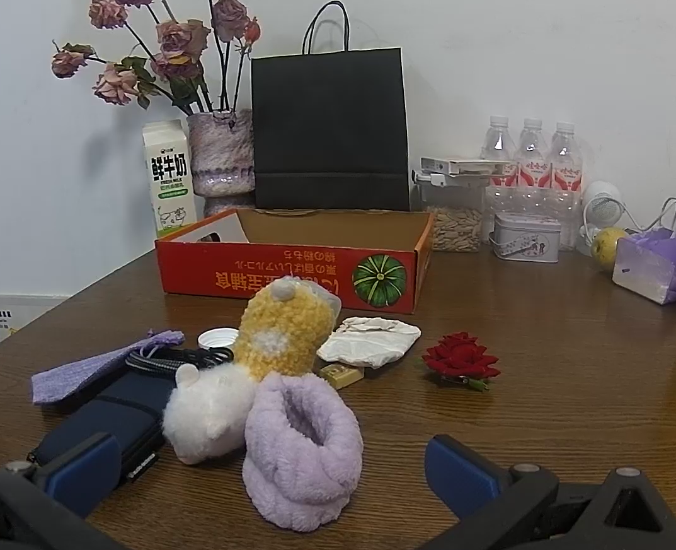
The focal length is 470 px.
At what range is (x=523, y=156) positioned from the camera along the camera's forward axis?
75.7cm

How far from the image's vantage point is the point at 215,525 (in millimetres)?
222

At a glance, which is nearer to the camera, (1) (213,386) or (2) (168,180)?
(1) (213,386)

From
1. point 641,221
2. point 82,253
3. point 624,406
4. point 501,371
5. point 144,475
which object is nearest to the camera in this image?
point 144,475

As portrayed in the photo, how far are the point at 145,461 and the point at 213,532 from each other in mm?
75

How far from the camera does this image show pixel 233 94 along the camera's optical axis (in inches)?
32.46

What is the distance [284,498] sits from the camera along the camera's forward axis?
211 mm

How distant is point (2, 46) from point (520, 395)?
50.79 inches

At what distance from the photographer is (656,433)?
28.3 cm

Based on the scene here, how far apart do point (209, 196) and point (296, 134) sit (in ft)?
0.591

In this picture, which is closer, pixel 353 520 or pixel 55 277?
pixel 353 520

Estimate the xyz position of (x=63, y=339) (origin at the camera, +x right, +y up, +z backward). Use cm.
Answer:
(-30.5, -6.6, -45.6)

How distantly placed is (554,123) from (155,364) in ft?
2.470

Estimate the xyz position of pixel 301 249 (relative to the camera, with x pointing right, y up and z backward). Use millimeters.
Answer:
(-39, 28, -505)

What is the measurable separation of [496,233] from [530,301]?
205 millimetres

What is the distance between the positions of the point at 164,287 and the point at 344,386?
323 mm

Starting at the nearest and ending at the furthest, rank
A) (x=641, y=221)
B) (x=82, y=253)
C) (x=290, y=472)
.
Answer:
1. (x=290, y=472)
2. (x=641, y=221)
3. (x=82, y=253)

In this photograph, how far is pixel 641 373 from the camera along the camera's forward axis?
14.37 inches

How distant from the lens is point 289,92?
71.1 cm

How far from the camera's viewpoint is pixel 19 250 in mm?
1026

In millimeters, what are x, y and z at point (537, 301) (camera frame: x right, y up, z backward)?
(243, -27, -535)

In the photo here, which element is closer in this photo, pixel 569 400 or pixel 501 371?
pixel 569 400

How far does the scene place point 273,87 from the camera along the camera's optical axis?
714 mm
